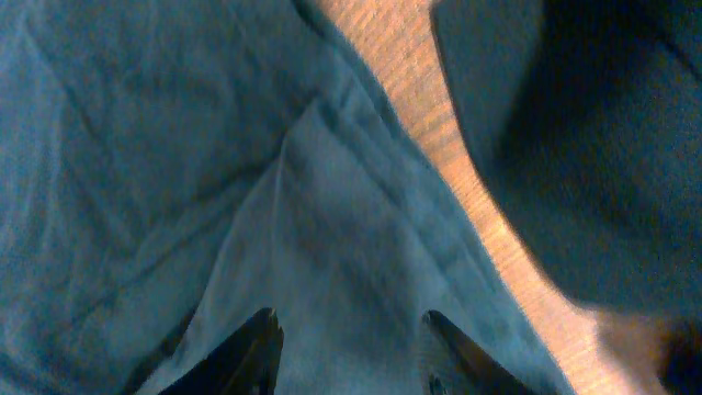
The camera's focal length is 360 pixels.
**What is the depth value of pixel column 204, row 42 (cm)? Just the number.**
15.7

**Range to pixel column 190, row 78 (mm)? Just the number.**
163

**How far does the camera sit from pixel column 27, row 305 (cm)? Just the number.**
25.8

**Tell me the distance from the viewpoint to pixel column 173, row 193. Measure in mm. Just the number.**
179

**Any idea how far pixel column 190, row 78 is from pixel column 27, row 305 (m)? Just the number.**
0.231

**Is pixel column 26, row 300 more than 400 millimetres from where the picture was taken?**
No

